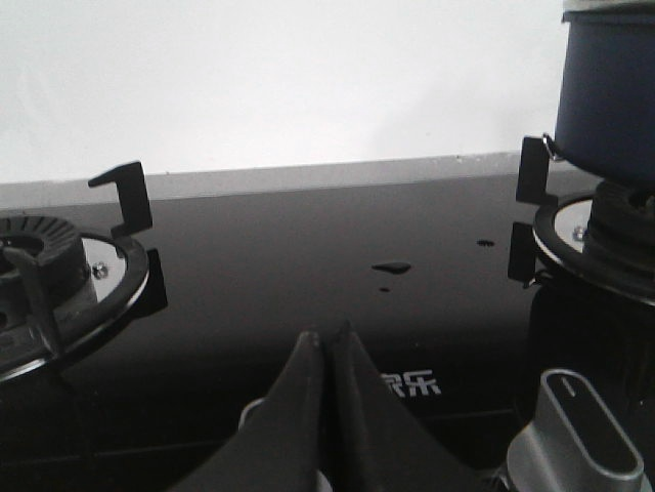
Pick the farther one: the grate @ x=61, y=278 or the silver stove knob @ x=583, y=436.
the grate

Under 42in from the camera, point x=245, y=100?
yes

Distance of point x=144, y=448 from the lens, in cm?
approximately 20.0cm

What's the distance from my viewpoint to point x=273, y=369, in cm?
approximately 23.9cm

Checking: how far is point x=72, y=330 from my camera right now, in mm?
approximately 263mm

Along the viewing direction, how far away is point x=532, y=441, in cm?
approximately 18.0cm

